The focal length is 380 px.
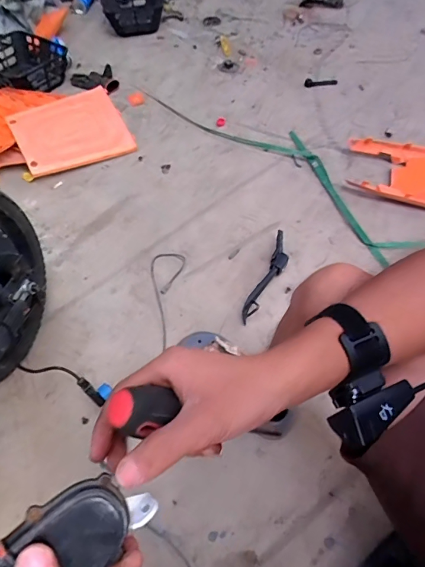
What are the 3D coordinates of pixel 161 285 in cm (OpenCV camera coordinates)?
(-12.8, 0.5, 95.7)

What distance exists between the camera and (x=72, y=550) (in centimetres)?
21.3

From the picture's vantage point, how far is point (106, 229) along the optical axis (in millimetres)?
1051

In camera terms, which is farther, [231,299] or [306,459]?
[231,299]

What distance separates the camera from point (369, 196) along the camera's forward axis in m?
1.148

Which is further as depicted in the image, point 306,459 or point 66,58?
point 66,58

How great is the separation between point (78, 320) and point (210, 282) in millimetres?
325

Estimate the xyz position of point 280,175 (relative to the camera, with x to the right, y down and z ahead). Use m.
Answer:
(0.215, -0.339, 1.207)

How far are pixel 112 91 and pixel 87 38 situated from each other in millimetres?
349

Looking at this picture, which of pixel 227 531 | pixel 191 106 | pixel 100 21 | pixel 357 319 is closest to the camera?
pixel 357 319

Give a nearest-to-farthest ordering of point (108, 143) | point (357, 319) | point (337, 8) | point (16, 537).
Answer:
point (16, 537) < point (357, 319) < point (108, 143) < point (337, 8)

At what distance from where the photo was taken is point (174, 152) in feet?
4.139

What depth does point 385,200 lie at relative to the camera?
44.88 inches

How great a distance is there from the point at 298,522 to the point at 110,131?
1189mm

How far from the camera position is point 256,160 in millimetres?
1240

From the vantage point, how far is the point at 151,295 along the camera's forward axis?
940 mm

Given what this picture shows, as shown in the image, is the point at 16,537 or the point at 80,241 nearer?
the point at 16,537

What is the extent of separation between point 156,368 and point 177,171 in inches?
40.86

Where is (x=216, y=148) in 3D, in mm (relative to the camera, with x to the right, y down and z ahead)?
(15, -453, 1288)

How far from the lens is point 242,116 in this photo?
1.372m

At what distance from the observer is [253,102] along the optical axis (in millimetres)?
1420

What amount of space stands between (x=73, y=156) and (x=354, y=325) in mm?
1153

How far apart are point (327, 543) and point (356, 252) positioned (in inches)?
26.20
